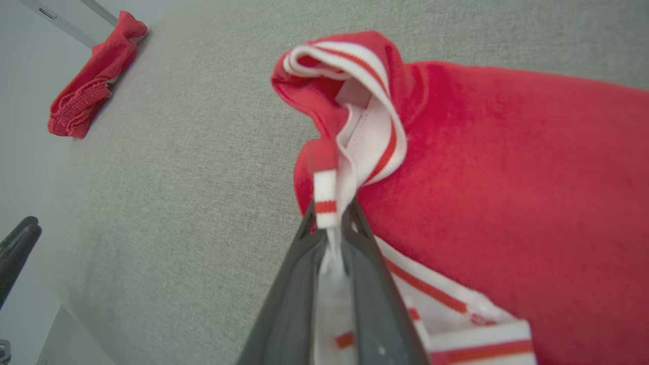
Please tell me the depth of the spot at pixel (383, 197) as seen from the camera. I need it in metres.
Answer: 0.129 m
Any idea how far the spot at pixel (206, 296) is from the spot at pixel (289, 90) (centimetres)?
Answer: 15.5 cm
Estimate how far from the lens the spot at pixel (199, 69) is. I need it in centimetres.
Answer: 27.5 cm
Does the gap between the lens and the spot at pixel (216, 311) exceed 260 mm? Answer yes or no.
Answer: no
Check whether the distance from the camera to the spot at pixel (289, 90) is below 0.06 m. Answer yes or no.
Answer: no
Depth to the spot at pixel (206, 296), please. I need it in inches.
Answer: 6.9 in
